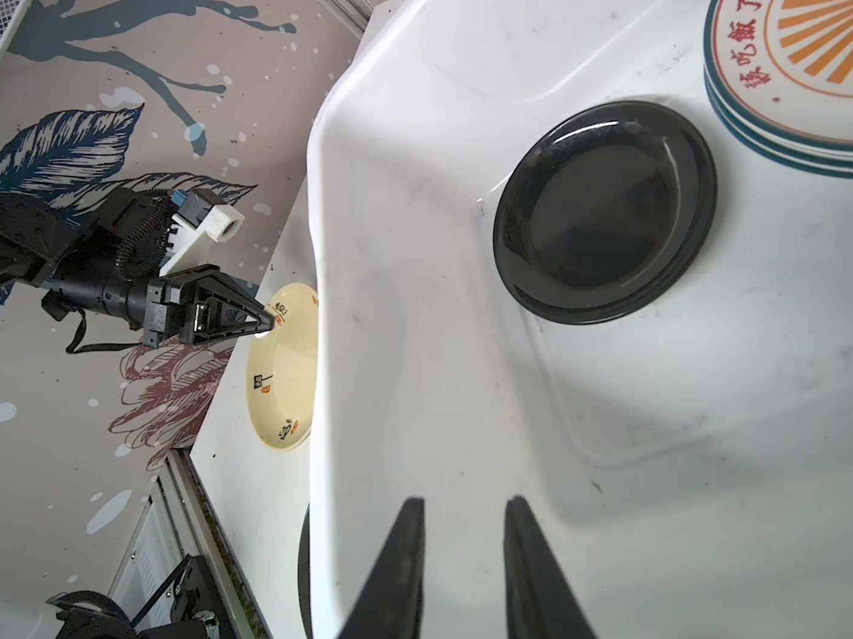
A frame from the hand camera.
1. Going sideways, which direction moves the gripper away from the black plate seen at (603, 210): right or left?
Left.
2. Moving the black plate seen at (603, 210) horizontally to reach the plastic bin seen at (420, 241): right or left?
Left.
